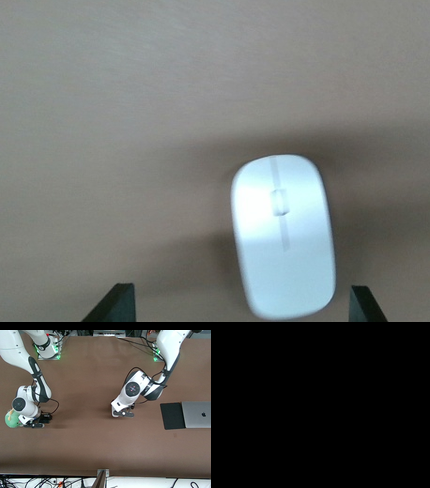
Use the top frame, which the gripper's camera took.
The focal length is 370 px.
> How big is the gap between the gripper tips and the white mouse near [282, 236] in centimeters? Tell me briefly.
About 5 cm straight-line.
